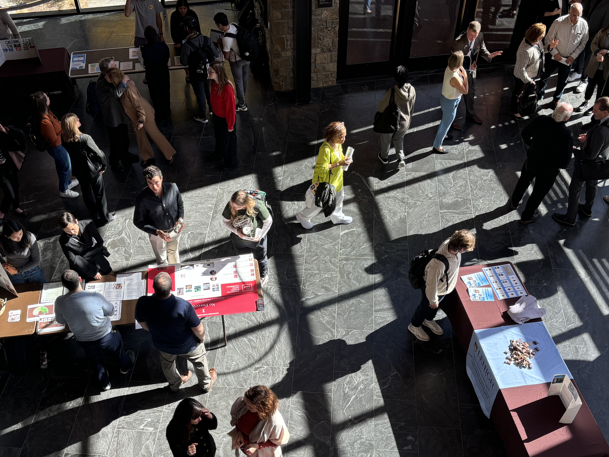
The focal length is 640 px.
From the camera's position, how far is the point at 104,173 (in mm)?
8688

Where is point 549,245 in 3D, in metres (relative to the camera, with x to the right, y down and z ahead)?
(2.88, 0.21, 7.60)

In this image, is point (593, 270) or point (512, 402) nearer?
point (512, 402)

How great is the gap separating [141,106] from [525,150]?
17.0 feet

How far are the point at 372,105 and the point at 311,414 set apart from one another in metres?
5.39

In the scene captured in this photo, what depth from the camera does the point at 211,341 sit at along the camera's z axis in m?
6.54

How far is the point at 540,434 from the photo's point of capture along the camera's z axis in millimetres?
5077

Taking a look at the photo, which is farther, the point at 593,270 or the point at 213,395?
the point at 593,270

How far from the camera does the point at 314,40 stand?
9.63 meters

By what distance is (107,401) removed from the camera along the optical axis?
603 centimetres

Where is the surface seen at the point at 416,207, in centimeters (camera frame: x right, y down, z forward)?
(140, -26, 807)

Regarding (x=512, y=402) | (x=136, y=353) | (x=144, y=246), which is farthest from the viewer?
(x=144, y=246)

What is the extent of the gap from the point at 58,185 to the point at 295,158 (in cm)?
320

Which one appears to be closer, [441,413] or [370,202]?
[441,413]

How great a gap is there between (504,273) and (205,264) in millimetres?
2926

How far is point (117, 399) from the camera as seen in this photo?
6053 millimetres

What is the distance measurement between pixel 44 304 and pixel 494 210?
17.5 feet

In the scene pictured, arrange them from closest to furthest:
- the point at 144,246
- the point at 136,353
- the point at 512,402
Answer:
the point at 512,402, the point at 136,353, the point at 144,246

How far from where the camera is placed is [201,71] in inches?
349

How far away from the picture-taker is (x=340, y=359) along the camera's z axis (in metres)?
6.36

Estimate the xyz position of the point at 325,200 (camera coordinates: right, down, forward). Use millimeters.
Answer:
(235, -317, 7248)

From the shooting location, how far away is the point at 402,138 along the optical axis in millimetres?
8510

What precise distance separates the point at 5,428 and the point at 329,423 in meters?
3.01
